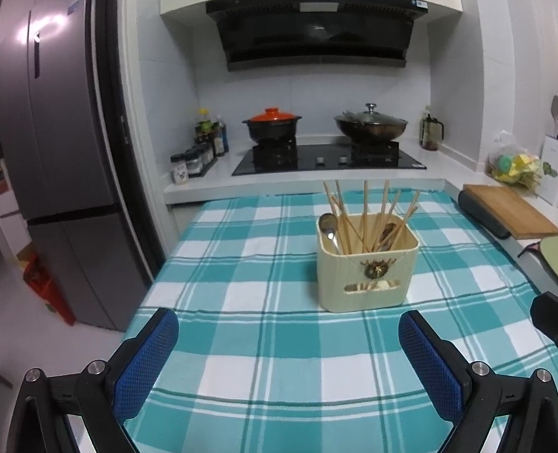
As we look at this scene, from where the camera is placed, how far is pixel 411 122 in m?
1.23

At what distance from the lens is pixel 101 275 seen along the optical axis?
104.8 centimetres

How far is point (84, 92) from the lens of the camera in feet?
2.12

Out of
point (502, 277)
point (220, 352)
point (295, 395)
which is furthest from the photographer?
point (502, 277)

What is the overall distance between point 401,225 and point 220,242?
431 mm

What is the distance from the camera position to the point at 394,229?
438 millimetres

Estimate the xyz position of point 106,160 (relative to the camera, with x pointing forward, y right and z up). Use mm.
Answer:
(775, -615, 240)

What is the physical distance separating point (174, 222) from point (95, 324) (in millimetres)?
1046

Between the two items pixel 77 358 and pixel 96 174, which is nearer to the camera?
pixel 96 174

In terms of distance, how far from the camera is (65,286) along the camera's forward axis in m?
1.15

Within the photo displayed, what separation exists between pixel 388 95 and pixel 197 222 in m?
1.14

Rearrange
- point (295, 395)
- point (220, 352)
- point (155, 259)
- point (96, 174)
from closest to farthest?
point (295, 395), point (220, 352), point (96, 174), point (155, 259)

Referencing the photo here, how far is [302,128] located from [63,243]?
136.5 cm

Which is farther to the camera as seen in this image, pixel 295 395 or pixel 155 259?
pixel 155 259

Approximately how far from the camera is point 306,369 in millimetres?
337

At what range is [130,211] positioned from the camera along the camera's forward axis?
85.0 centimetres

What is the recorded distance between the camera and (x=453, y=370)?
0.06 metres

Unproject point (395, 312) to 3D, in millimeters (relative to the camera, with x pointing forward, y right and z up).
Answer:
(408, 202, -149)

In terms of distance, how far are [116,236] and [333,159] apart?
0.93m

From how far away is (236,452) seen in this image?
23.0 cm

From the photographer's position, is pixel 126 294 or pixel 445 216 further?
pixel 126 294

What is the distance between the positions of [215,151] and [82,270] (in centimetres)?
91.9

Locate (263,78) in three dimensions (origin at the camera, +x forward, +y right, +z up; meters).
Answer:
(1.185, -0.082, 0.751)
